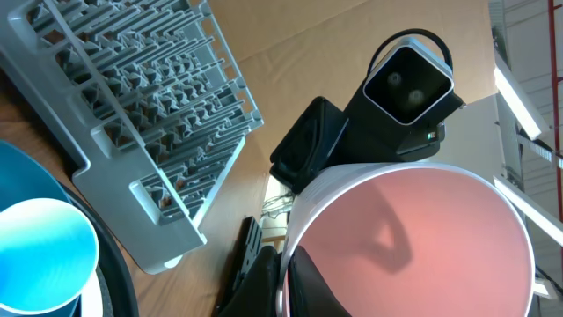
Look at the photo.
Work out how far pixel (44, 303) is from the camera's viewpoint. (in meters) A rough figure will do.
About 0.19 meters from the camera.
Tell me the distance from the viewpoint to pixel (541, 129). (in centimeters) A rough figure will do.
Approximately 252 centimeters.
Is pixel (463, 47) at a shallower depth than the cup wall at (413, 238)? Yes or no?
no
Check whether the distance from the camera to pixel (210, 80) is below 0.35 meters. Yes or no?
no
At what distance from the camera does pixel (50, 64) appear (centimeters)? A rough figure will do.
Looks like 28 centimeters.
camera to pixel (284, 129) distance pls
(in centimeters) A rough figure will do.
Depth: 98 centimeters.
